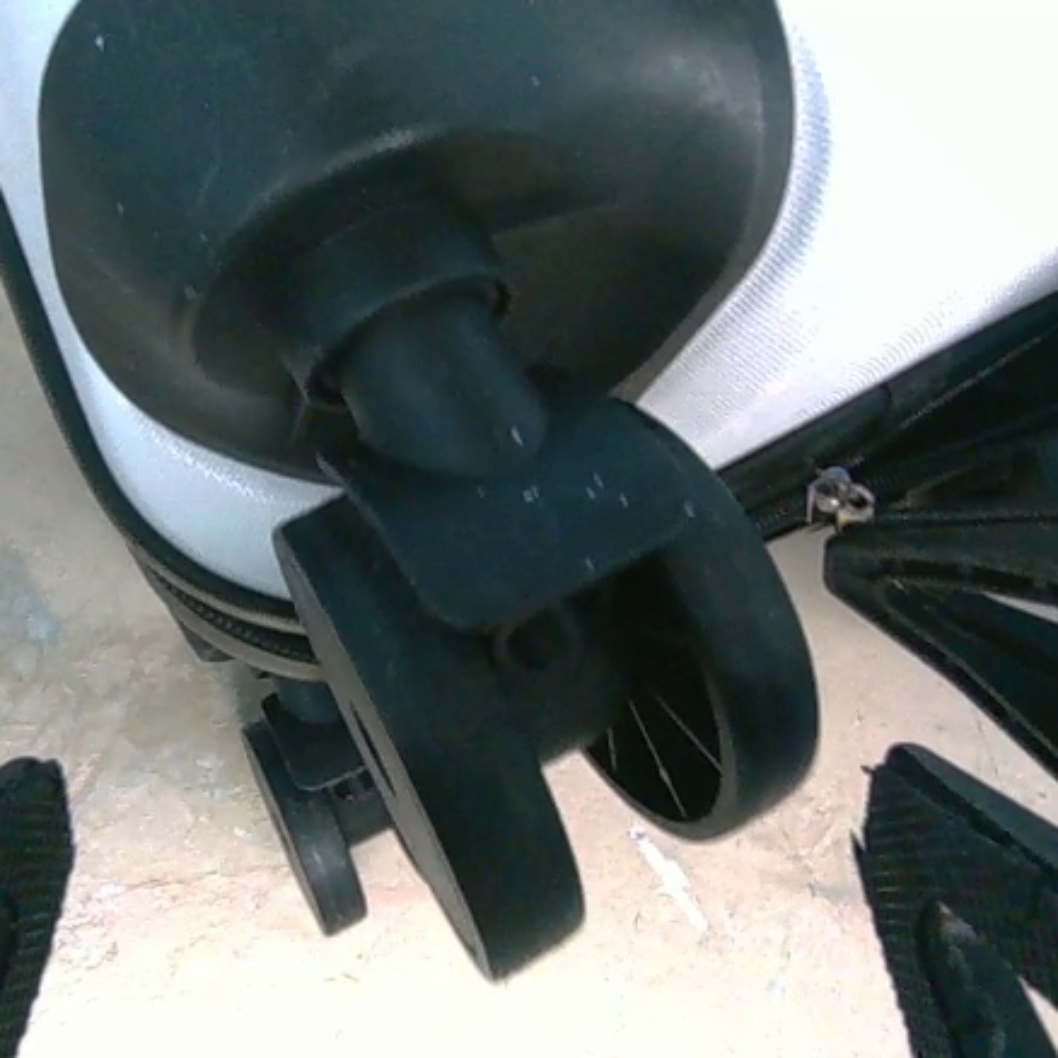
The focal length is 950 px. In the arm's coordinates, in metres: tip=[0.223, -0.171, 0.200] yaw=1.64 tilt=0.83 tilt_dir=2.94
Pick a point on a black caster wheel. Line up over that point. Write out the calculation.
Black caster wheel: pixel (305, 822)
Where the gripper would land: (464, 806)
Offset right in the image ≈ 0.000 m
Offset up in the image ≈ -0.004 m
Image right, in the arm's axes = (cos(yaw), sin(yaw)) = (cos(1.64), sin(1.64)) = (-0.069, 0.998)
Image up, in the arm's axes = (-sin(yaw), cos(yaw)) = (-0.998, -0.069)
Move = offset right × image right + offset up × image up = 0.000 × (-0.069, 0.998) + (-0.004) × (-0.998, -0.069) = (0.004, 0.000) m
Goal = tip + move = (0.223, -0.171) + (0.004, 0.000) = (0.227, -0.171) m
Distance to move = √(0.004² + 0.000²) = 0.004 m
Lined up already (within 0.02 m)? 0.004 < 0.02, so yes
